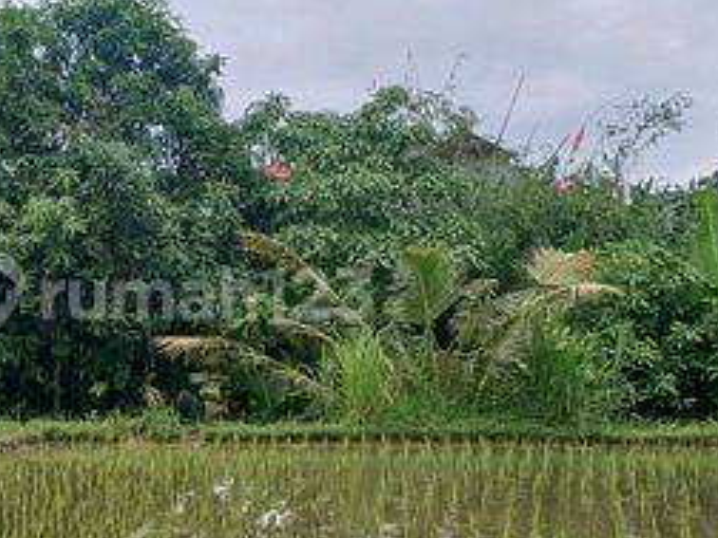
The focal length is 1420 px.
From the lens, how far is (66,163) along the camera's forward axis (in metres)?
9.45

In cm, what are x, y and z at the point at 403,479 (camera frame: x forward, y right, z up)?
(737, 22, -108)

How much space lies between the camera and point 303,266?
32.9ft

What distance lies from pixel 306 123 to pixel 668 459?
4368 mm

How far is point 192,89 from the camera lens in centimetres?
1078

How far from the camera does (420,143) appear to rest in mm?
11669

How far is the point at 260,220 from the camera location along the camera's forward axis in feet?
36.1

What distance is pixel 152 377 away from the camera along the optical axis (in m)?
9.92

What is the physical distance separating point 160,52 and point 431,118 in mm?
2677

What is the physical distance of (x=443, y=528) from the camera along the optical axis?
5999mm

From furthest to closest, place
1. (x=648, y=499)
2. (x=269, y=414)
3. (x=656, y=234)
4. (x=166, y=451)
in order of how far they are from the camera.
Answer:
(x=656, y=234) → (x=269, y=414) → (x=166, y=451) → (x=648, y=499)

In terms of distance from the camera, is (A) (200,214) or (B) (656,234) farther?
(B) (656,234)

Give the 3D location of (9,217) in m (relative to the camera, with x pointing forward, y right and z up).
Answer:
(9.25, -2.32, 0.34)

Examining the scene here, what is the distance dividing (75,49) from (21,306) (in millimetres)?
2238

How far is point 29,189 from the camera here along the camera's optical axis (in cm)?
946

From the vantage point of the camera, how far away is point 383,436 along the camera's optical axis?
891 centimetres

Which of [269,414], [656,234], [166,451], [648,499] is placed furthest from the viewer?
[656,234]

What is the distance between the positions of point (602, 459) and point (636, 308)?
6.98 ft

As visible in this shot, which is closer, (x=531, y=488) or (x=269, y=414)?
(x=531, y=488)

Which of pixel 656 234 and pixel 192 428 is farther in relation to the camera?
pixel 656 234

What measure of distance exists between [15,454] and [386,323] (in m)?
3.02

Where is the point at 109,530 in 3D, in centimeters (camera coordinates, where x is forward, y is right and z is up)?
(578, -103, -108)

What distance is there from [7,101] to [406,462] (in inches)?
158
